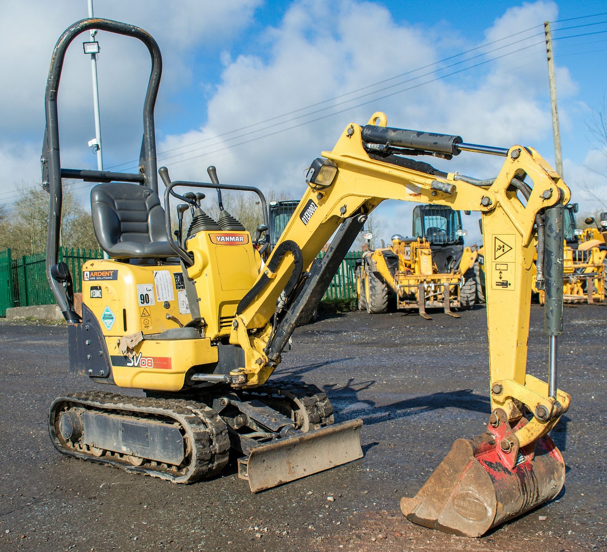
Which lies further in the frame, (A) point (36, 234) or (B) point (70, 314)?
(A) point (36, 234)

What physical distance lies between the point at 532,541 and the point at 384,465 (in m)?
1.52

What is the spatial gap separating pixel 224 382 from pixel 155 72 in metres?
3.46

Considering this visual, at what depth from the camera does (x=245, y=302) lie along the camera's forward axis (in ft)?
16.4

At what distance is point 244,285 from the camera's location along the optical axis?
520 cm

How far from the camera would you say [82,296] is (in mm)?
5500

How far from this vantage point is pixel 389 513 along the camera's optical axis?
12.8 ft

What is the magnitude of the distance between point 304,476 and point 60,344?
10286 millimetres

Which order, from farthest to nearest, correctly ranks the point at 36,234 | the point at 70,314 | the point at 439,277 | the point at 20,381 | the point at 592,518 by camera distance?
the point at 36,234
the point at 439,277
the point at 20,381
the point at 70,314
the point at 592,518

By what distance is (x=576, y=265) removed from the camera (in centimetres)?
1542

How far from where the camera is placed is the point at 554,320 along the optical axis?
11.2 feet

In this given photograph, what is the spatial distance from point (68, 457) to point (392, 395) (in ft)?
12.0

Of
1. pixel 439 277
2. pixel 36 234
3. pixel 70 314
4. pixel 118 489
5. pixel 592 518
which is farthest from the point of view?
pixel 36 234

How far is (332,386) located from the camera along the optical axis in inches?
312

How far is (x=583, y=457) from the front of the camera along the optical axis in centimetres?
480

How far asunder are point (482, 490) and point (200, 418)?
214 centimetres

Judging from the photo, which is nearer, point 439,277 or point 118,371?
point 118,371

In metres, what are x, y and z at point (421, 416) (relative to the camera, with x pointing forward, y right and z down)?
(6.18, 1.21, 1.45)

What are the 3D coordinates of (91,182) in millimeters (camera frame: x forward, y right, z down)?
(6125, -2159, -956)

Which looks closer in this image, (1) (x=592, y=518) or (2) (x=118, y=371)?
(1) (x=592, y=518)

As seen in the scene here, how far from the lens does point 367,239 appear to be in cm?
1595

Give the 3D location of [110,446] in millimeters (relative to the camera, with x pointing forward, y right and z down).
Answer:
(5145, -1651, 1461)

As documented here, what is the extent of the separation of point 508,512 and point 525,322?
1.10 meters
